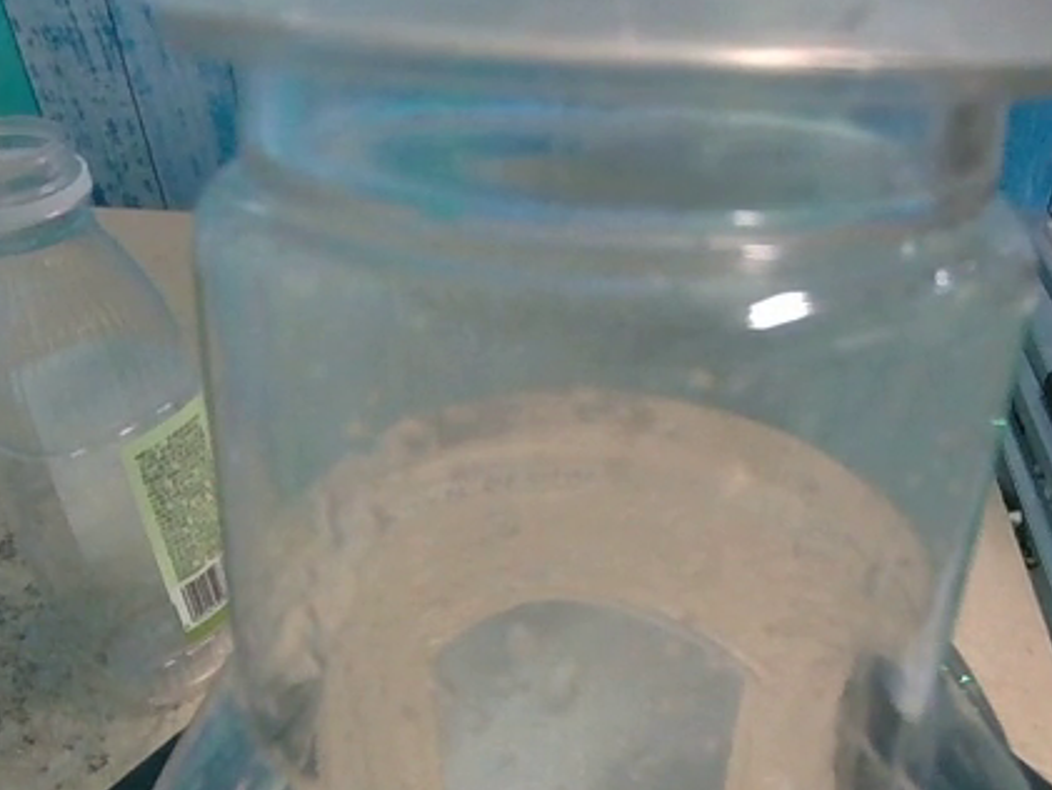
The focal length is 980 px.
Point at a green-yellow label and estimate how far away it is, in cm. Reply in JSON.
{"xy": [168, 461], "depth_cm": 29.5}
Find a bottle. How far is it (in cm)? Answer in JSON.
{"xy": [73, 378], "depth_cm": 26.9}
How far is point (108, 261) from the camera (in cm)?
27.2
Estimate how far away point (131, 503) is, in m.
0.292
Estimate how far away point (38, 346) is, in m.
0.263
